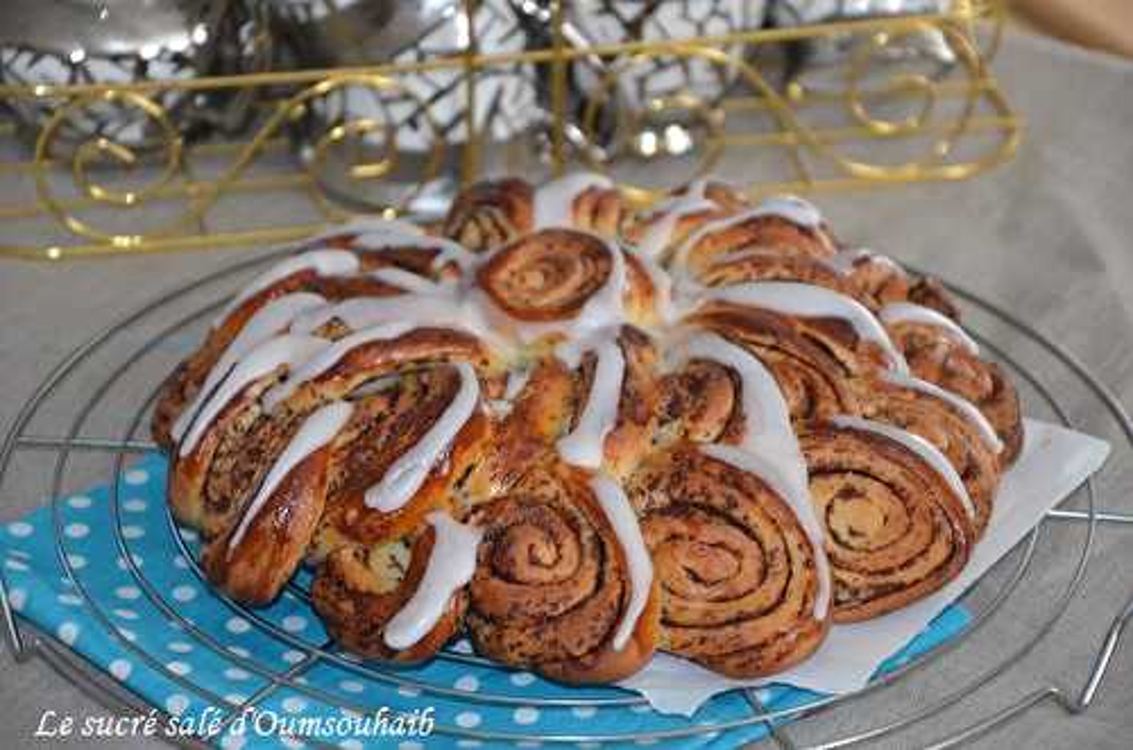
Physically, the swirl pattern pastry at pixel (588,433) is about 27.0 cm in length.
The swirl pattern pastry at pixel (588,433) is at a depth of 79.9 cm.
